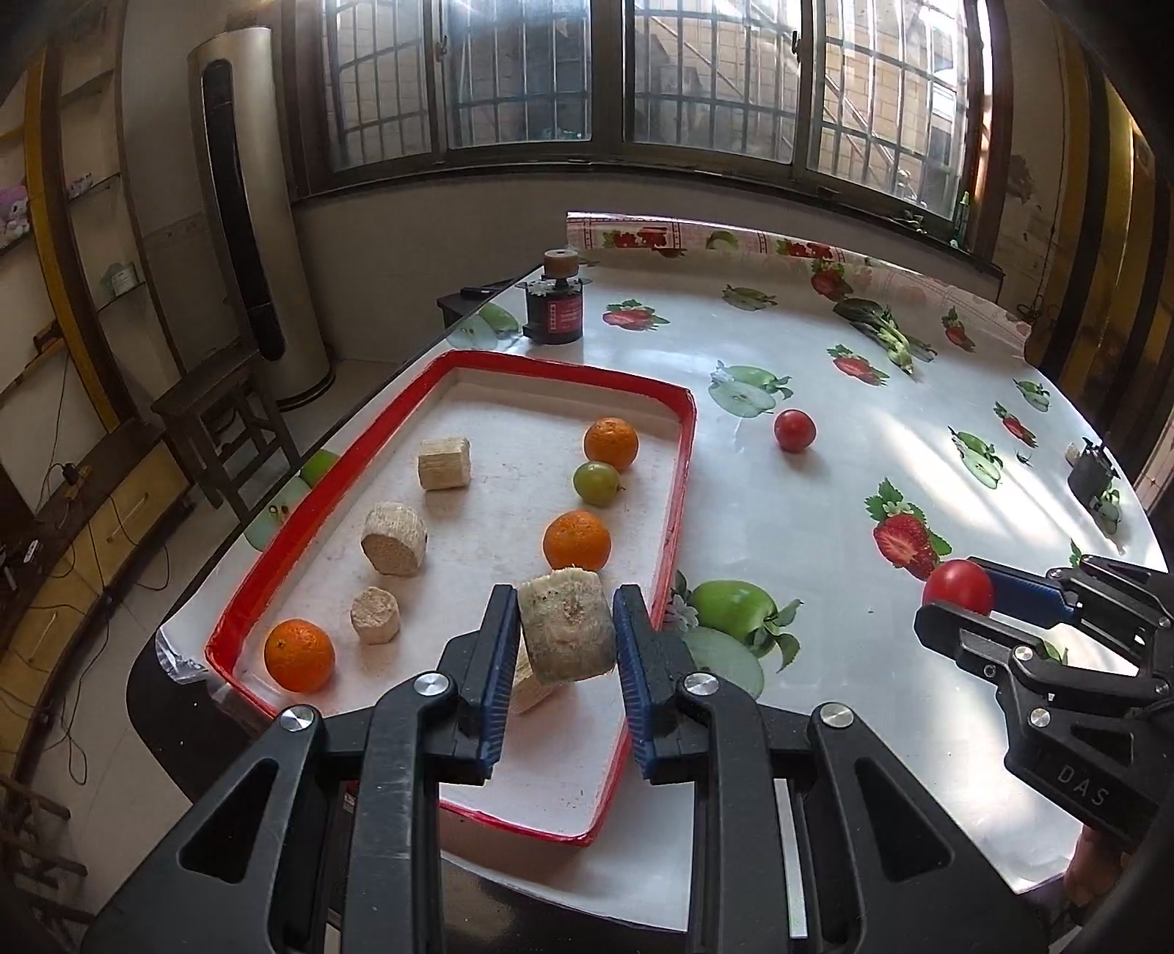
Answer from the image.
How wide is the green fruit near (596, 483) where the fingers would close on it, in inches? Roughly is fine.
Approximately 1 inch.
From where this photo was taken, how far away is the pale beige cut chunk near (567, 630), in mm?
Approximately 108 millimetres.
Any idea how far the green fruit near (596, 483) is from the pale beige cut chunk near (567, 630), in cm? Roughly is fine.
Approximately 16 centimetres.
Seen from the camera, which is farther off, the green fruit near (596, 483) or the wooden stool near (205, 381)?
The wooden stool.
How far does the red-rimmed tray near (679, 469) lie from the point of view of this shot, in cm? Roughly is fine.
Approximately 28 centimetres.
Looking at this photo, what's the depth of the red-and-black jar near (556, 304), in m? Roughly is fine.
Approximately 0.41 metres.
